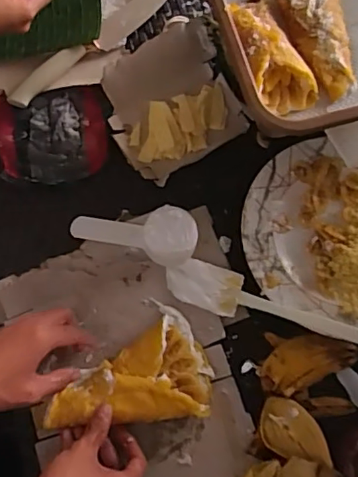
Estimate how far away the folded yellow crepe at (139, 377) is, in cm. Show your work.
Endpoints: (49, 430), (188, 322)
True size ≈ 18.6 cm
Size in the image = √((188 - 49)² + (430 - 322)²) = 176 px
Focal length ≈ 530 px
Depth = focal length × true size / size in the image = 530 × 18.6 / 176 = 56.0 cm
